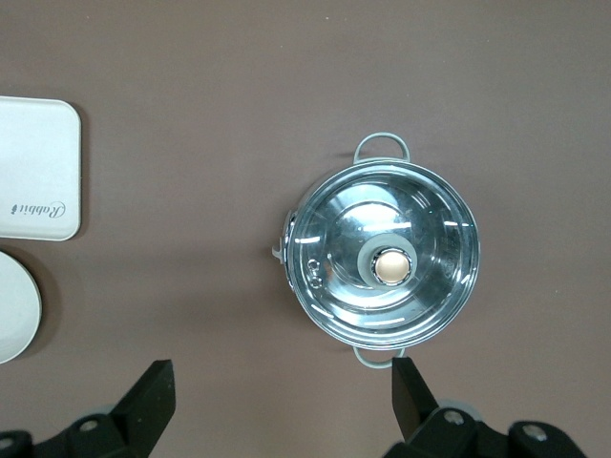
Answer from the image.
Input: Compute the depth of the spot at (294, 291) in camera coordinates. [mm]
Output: 473 mm
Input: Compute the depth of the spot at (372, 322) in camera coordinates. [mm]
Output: 511 mm
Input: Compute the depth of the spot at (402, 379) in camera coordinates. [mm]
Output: 131 mm
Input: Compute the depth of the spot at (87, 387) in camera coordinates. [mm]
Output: 623 mm
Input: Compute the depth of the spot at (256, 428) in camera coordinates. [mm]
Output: 627 mm
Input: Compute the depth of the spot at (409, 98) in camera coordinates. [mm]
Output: 574 mm
